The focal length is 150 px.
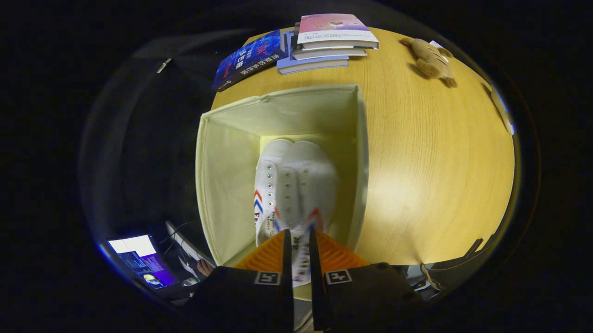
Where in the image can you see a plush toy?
[430, 60]

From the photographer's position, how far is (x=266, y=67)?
1.055ft

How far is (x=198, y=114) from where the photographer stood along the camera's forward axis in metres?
0.703

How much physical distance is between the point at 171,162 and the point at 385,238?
994 mm

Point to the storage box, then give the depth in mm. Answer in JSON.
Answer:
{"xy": [223, 152], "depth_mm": 209}

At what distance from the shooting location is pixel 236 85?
14.27 inches

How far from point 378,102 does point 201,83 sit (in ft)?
3.213

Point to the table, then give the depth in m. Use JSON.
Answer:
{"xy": [430, 152], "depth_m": 0.218}

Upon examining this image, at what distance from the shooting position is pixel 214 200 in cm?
19.4

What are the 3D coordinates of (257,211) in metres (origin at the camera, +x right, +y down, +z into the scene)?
(-0.082, 0.086, 0.274)

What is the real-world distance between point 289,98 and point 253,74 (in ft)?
1.137

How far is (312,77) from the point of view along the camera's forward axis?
0.287 metres

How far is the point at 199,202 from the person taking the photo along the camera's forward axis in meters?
0.168

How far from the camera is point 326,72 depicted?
0.903ft

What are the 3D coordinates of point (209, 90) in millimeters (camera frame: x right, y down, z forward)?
(-580, -596, 701)

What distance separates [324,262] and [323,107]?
161 mm

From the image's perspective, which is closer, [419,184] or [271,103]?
[271,103]

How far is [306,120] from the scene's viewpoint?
0.652 feet

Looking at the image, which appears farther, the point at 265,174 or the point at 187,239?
the point at 187,239
